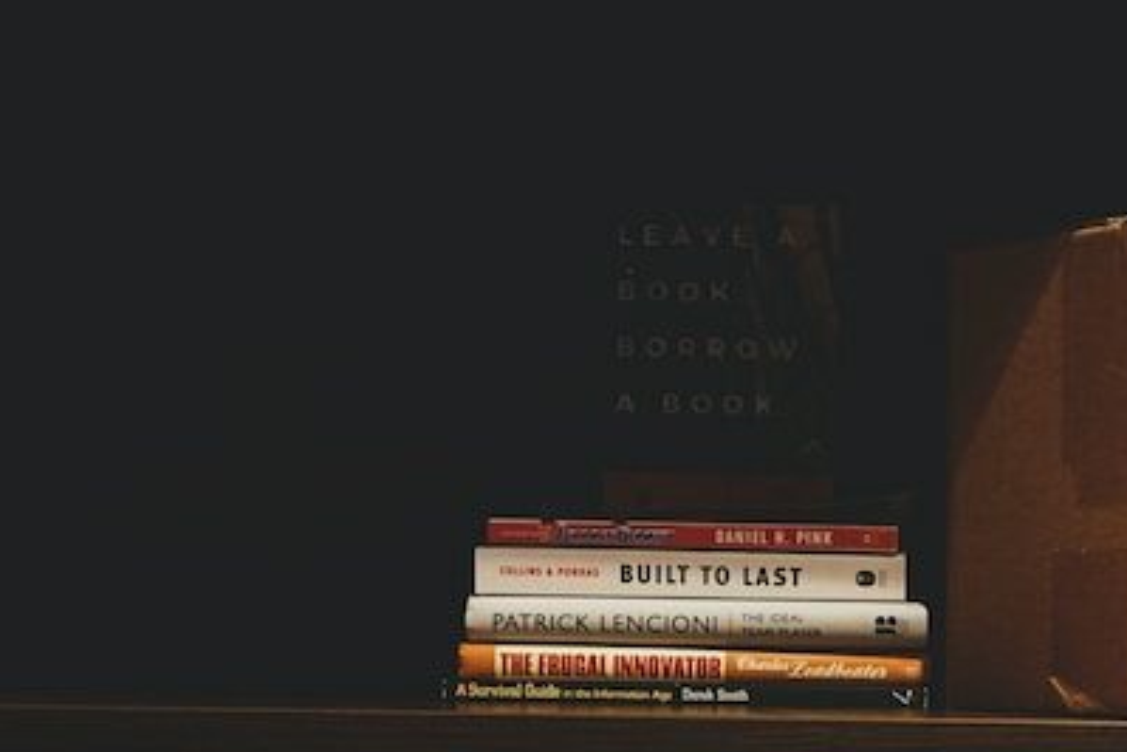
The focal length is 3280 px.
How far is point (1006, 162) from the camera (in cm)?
175.7
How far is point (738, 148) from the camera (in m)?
1.773
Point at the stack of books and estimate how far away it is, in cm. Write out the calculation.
Pixel: (693, 614)
Endpoints: (467, 609), (925, 620)
Size in pixels = sqrt((925 - 467)^2 + (620 - 609)^2) = 458 px
Physical size: about 22.1 cm
Depth = focal length * physical size / size in pixels = 3280 * 22.1 / 458 = 158.3 cm
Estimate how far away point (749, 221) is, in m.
1.727
